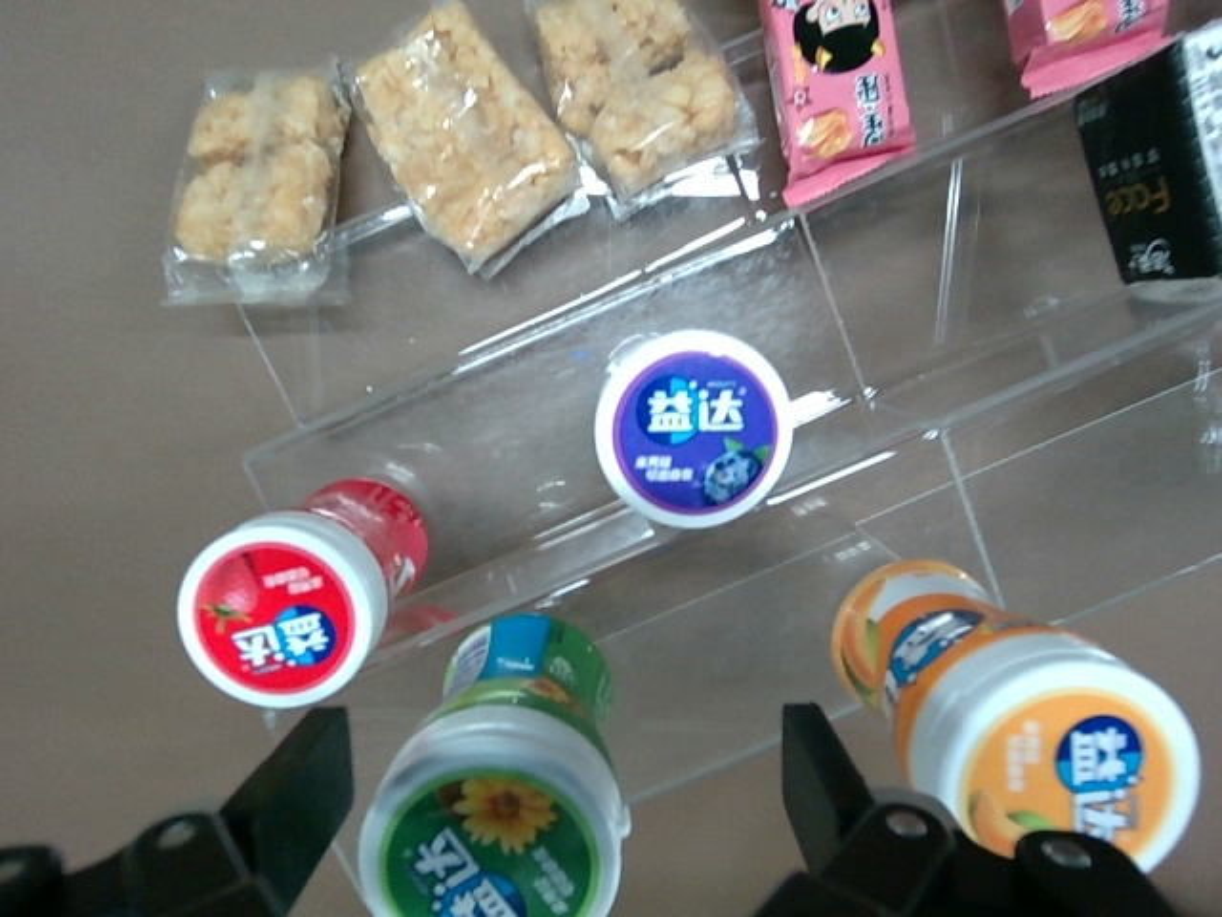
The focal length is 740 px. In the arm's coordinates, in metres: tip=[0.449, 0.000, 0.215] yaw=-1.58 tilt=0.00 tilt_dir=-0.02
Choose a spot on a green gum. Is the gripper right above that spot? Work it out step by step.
Green gum: at (503, 799)
Spot straight below the gripper: (602, 512)
Error right in the image: about -0.014 m
Error up in the image: about -0.014 m
Image right, in the arm's axes = (cos(yaw), sin(yaw)) = (cos(-1.58), sin(-1.58)) = (-0.009, -1.000)
Image up, in the arm's axes = (-sin(yaw), cos(yaw)) = (1.000, -0.009)
Move = error right * image right + error up * image up = -0.014 * (-0.009, -1.000) + (-0.014) * (1.000, -0.009) = (-0.014, 0.014) m
Target = tip + move = (0.449, 0.000) + (-0.014, 0.014) = (0.435, 0.014) m
Length of the move = sqrt((-0.014)^2 + 0.014^2) = 0.01980 m
Lined up (within 0.02 m)? 0.01980 < 0.02, so yes
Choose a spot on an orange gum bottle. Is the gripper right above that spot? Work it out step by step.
Orange gum bottle: at (1022, 734)
Spot straight below the gripper: (602, 512)
Error right in the image: about 0.092 m
Error up in the image: about -0.004 m
Image right, in the arm's axes = (cos(yaw), sin(yaw)) = (cos(-1.58), sin(-1.58)) = (-0.009, -1.000)
Image up, in the arm's axes = (-sin(yaw), cos(yaw)) = (1.000, -0.009)
Move = error right * image right + error up * image up = 0.092 * (-0.009, -1.000) + (-0.004) * (1.000, -0.009) = (-0.005, -0.092) m
Target = tip + move = (0.449, 0.000) + (-0.005, -0.092) = (0.444, -0.092) m
Length of the move = sqrt((-0.005)^2 + (-0.092)^2) = 0.092 m
Lined up (within 0.02 m)? 0.092 >= 0.02, so no
